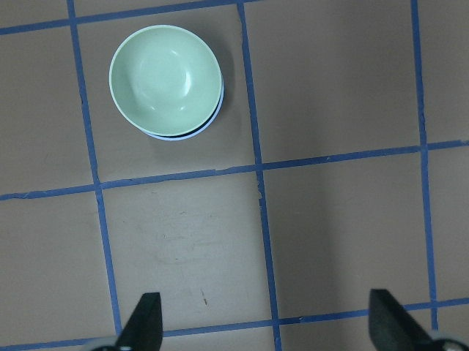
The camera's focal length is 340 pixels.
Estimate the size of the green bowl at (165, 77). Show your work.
True span ≈ 14.4 cm
Edges: (125, 40), (209, 124)
Apparent span = √((209 − 125)² + (124 − 40)²) = 119 px
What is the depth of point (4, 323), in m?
0.53
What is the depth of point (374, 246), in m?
0.51
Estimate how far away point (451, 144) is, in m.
0.49
